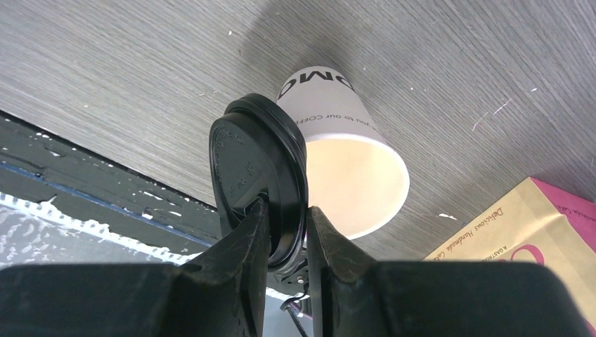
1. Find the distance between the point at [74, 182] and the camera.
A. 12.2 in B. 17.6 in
A
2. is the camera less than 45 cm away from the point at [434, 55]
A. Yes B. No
A
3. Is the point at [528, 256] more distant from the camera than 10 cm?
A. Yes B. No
A
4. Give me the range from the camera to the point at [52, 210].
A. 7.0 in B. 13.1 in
B
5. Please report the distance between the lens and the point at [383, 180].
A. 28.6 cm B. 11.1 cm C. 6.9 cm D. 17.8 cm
D
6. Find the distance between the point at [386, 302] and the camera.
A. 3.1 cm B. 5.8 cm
A
